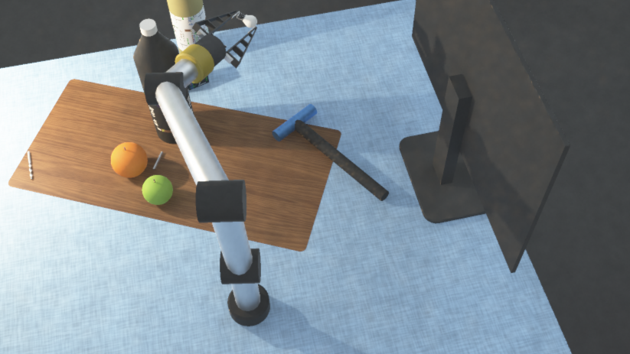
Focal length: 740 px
Seen from the camera, the hammer located at [328, 149] lies at a depth of 156 cm.
Seen from the camera, the monitor located at [481, 118] lies at a depth of 128 cm.
Seen from the camera, point [472, 167] lies at a depth of 138 cm.
Seen from the camera, point [145, 37] lies at a depth of 138 cm.
